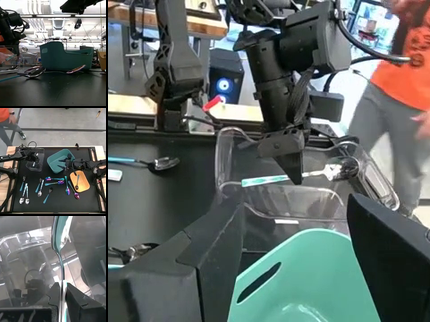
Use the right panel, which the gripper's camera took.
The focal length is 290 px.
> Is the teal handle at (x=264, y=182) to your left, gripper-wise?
yes
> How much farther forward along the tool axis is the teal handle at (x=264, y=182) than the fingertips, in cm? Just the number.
38.4
